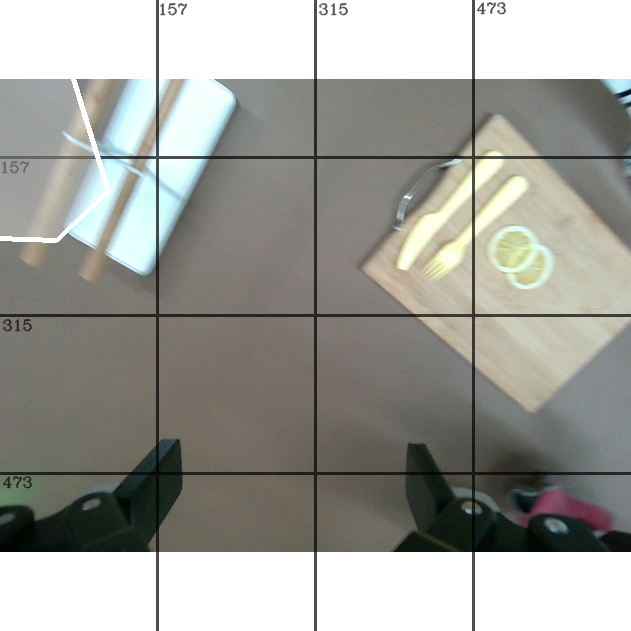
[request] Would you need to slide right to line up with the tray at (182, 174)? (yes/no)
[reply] no
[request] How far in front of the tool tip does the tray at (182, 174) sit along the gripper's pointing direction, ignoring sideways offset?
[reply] The tray at (182, 174) is 302mm ahead.
